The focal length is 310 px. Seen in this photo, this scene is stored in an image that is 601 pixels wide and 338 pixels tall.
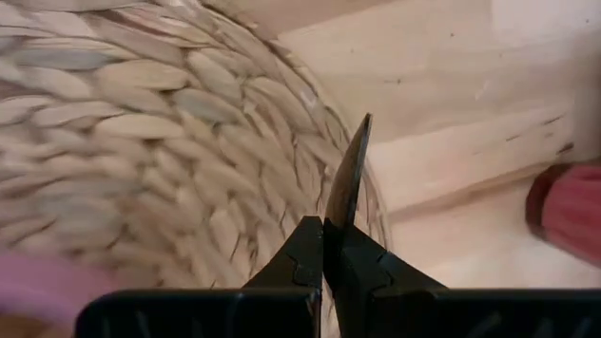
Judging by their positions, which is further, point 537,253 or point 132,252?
point 537,253

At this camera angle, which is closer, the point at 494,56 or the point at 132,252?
the point at 132,252

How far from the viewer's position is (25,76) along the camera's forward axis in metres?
0.135

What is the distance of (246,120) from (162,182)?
53mm

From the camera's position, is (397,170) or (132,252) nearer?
(132,252)

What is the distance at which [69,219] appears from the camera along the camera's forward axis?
5.78 inches

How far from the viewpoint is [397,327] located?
52 millimetres

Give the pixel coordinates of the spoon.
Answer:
[343,183]

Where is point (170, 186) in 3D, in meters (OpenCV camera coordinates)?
(-0.066, 0.009, 0.155)

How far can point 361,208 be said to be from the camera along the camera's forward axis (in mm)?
182

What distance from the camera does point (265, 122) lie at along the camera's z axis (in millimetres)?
160

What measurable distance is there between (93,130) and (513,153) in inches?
9.82

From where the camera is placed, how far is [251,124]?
159mm

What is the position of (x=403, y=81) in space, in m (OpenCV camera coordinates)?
(0.061, -0.052, 0.183)

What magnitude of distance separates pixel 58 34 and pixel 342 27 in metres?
0.136

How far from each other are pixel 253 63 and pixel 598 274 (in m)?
0.306

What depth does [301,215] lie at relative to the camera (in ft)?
0.565

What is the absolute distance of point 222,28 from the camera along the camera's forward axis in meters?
0.150
